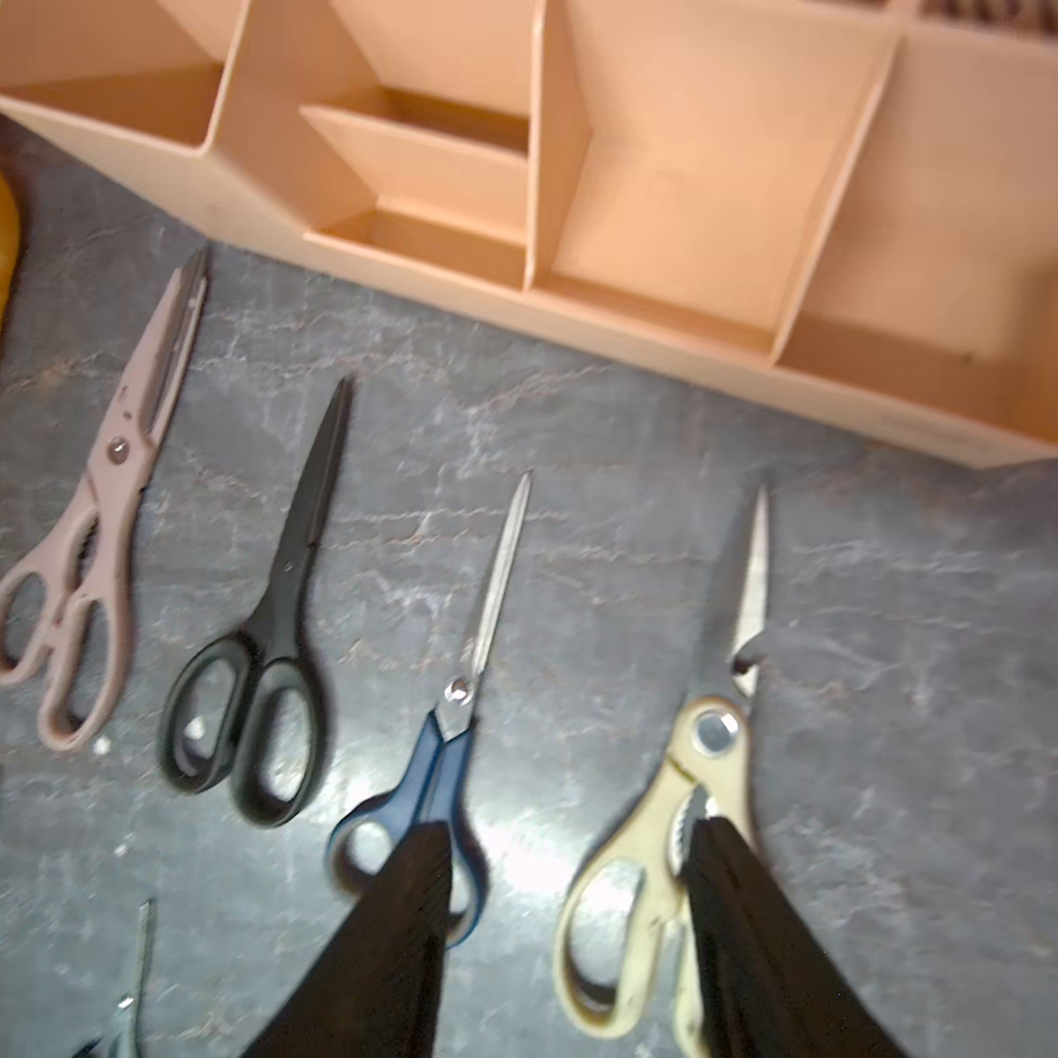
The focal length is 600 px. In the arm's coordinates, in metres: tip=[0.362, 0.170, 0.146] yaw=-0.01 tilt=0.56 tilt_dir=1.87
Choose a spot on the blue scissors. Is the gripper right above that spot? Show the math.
Blue scissors: pixel (422, 799)
Where the gripper would land: (630, 687)
Offset right in the image ~ -0.081 m
Offset up in the image ~ -0.043 m
Image right, in the arm's axes = (cos(yaw), sin(yaw)) = (cos(-0.01), sin(-0.01)) = (1.000, -0.010)
Image up, in the arm's axes = (-sin(yaw), cos(yaw)) = (0.010, 1.000)
Move = offset right * image right + offset up * image up = -0.081 * (1.000, -0.010) + (-0.043) * (0.010, 1.000) = (-0.081, -0.042) m
Goal = tip + move = (0.362, 0.170) + (-0.081, -0.042) = (0.281, 0.128) m
Distance to move = sqrt((-0.081)**2 + (-0.042)**2) = 0.091 m
Lined up (within 0.02 m)? 0.091 >= 0.02, so no
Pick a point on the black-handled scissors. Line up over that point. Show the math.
Black-handled scissors: pixel (264, 651)
Where the gripper would land: (630, 687)
Offset right in the image ~ -0.151 m
Offset up in the image ~ 0.009 m
Image right, in the arm's axes = (cos(yaw), sin(yaw)) = (cos(-0.01), sin(-0.01)) = (1.000, -0.010)
Image up, in the arm's axes = (-sin(yaw), cos(yaw)) = (0.010, 1.000)
Move = offset right * image right + offset up * image up = -0.151 * (1.000, -0.010) + 0.009 * (0.010, 1.000) = (-0.151, 0.011) m
Goal = tip + move = (0.362, 0.170) + (-0.151, 0.011) = (0.211, 0.181) m
Distance to move = sqrt((-0.151)**2 + 0.011**2) = 0.151 m
Lined up before moving (within 0.02 m)? 0.151 >= 0.02, so no
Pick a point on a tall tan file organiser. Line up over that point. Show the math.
Tall tan file organiser: pixel (898, 218)
Where the gripper would land: (630, 687)
Offset right in the image ~ 0.089 m
Offset up in the image ~ 0.147 m
Image right, in the arm's axes = (cos(yaw), sin(yaw)) = (cos(-0.01), sin(-0.01)) = (1.000, -0.010)
Image up, in the arm's axes = (-sin(yaw), cos(yaw)) = (0.010, 1.000)
Move = offset right * image right + offset up * image up = 0.089 * (1.000, -0.010) + 0.147 * (0.010, 1.000) = (0.090, 0.146) m
Goal = tip + move = (0.362, 0.170) + (0.090, 0.146) = (0.452, 0.316) m
Distance to move = sqrt(0.090**2 + 0.146**2) = 0.172 m
Lined up before moving (within 0.02 m)? 0.172 >= 0.02, so no
